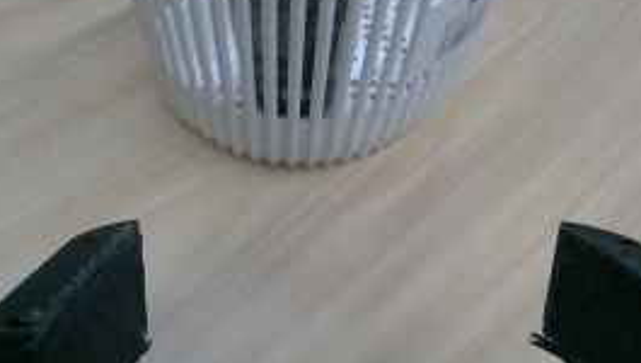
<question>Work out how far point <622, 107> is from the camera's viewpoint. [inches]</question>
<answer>About 10.0 inches</answer>
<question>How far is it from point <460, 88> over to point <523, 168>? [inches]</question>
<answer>About 2.0 inches</answer>
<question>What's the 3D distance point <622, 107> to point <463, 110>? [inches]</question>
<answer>About 3.1 inches</answer>
